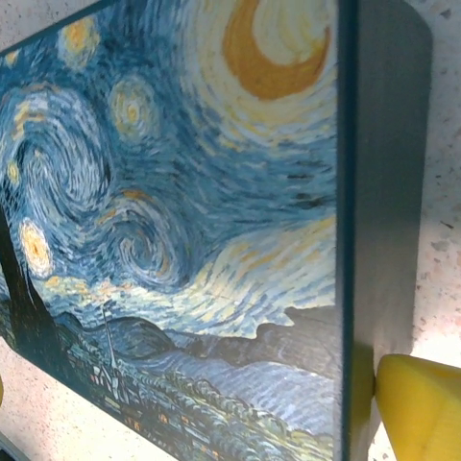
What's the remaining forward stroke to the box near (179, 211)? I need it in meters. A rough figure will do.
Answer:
Looks like 0.01 m.
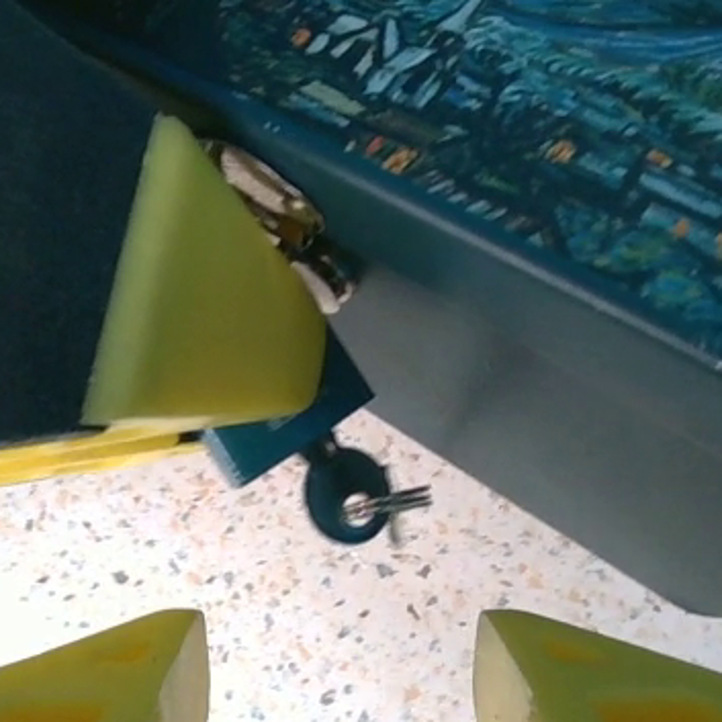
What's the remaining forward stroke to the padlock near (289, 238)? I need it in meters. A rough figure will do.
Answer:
Looks like 0.04 m.
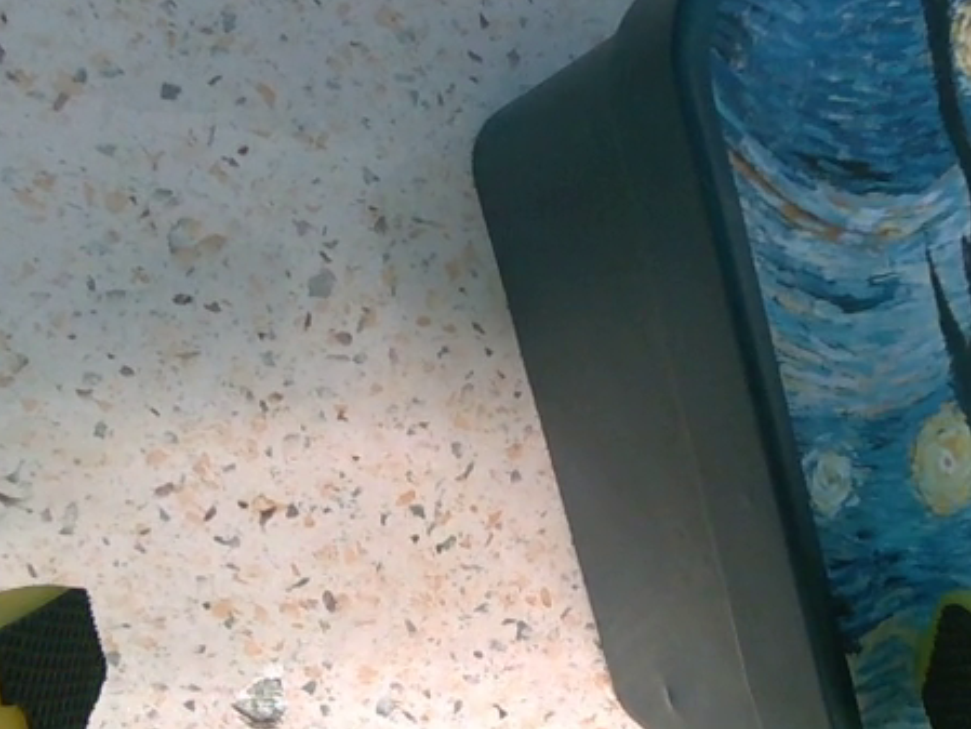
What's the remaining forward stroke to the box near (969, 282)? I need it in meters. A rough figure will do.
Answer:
Looks like 0.02 m.
